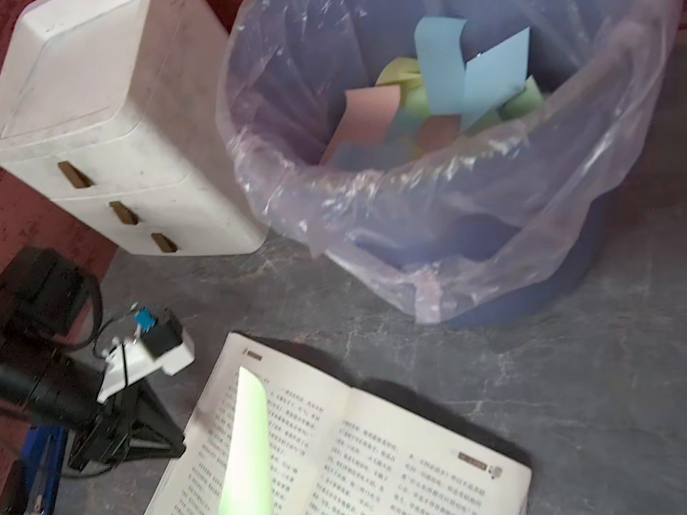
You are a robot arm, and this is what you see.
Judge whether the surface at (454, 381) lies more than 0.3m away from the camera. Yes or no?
Yes
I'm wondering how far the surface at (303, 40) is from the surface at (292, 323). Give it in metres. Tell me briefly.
It comes to 0.288m.
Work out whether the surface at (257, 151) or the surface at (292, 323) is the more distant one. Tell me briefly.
The surface at (292, 323), it's more distant.
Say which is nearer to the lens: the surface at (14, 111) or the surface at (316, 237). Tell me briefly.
That's the surface at (316, 237).
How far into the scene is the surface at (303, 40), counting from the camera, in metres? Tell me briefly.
Approximately 0.365m.
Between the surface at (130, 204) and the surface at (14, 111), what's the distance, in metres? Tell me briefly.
approx 0.198m
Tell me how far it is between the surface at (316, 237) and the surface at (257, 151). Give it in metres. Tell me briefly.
My estimate is 0.059m.
